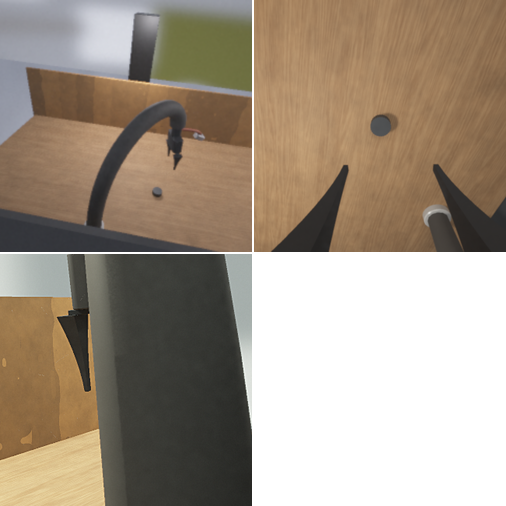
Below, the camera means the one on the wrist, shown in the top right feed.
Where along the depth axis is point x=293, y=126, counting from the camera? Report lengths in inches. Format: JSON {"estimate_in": 15}
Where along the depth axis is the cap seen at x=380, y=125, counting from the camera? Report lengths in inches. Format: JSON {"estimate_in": 14}
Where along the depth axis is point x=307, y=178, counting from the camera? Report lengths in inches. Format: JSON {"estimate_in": 18}
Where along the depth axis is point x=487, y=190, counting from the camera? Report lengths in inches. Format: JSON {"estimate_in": 18}
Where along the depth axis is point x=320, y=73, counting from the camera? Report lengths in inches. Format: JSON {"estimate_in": 13}
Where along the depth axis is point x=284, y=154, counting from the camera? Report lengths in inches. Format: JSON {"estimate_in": 16}
